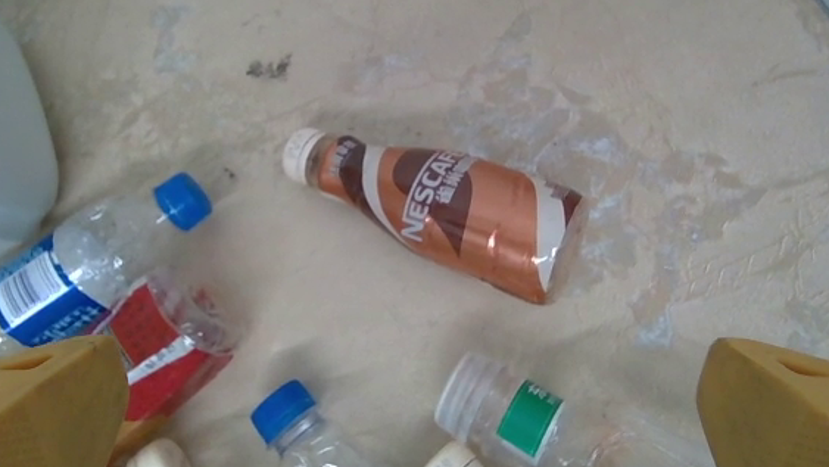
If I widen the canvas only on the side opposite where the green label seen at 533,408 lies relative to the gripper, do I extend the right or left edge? left
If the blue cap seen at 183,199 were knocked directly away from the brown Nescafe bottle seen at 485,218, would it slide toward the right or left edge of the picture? left
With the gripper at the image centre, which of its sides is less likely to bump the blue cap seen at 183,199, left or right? right
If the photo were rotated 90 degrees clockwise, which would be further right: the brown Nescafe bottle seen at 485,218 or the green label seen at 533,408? the brown Nescafe bottle
